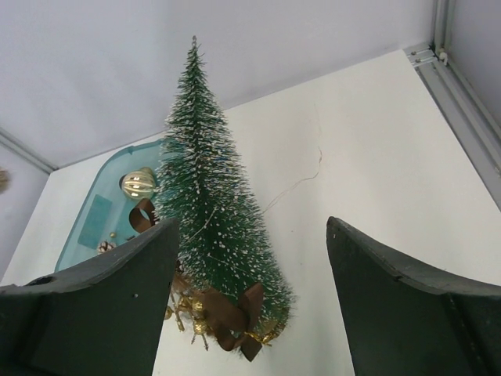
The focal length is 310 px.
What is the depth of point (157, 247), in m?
0.118
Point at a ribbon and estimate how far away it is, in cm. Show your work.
Pixel: (225, 317)
Edges: (207, 321), (257, 321)
Size in pixels = 257 - 207 = 50 px
True size: about 4.5 cm
Distance from the camera = focal length * true size / size in pixels = 310 * 4.5 / 50 = 27.9 cm
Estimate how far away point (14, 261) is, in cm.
82.3
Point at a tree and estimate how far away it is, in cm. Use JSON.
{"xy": [227, 256], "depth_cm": 25.1}
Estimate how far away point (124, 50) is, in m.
0.705
